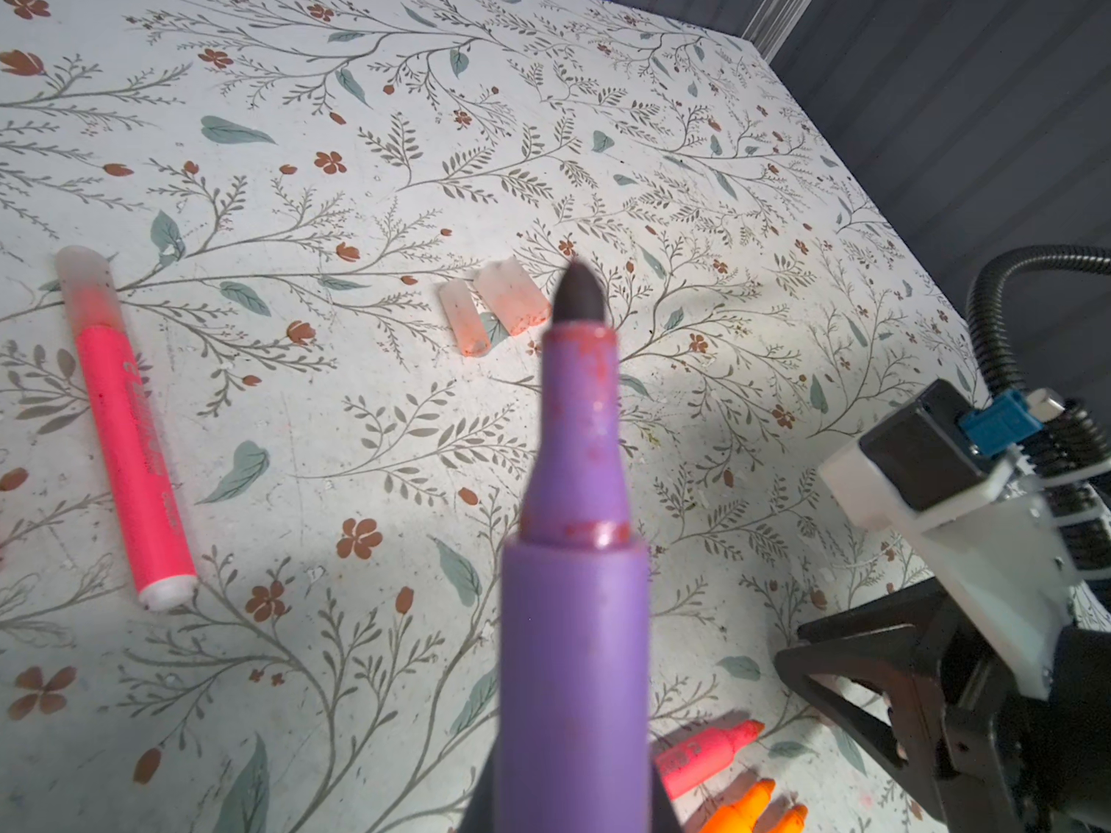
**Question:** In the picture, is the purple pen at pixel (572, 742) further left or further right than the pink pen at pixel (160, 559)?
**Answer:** right

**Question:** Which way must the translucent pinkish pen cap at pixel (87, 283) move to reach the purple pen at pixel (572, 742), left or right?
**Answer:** right

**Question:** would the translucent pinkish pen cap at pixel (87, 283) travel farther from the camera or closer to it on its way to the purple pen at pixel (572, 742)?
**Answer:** closer

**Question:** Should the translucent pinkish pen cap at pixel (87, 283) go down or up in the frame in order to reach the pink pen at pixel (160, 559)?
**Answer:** down

